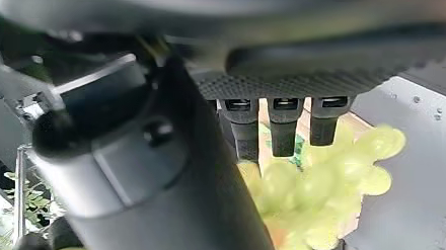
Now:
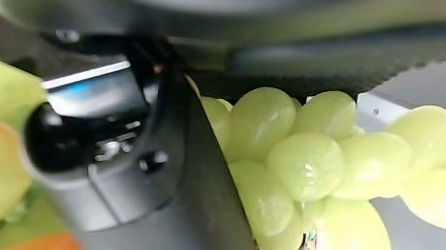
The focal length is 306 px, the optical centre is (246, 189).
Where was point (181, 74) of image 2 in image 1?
on the gripper
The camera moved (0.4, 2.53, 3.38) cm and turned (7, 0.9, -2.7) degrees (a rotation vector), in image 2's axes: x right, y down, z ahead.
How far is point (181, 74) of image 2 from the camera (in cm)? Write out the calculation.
Same point in image 1: it moves with the camera, so can't triangulate
Depth by eye ≈ 6.3 cm
